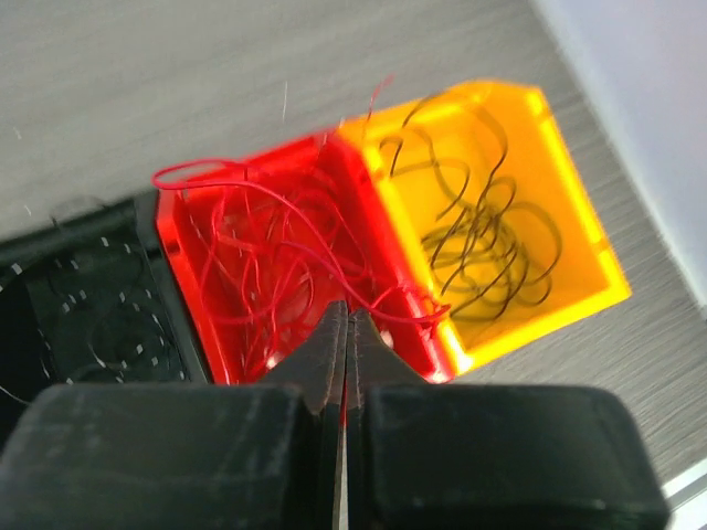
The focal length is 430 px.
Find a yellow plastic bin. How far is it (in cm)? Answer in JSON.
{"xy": [475, 176], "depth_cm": 33.1}
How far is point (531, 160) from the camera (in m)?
0.279
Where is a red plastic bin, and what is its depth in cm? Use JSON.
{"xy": [182, 212], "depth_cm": 25.6}
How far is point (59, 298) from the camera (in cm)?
28.5
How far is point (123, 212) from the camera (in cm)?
26.0
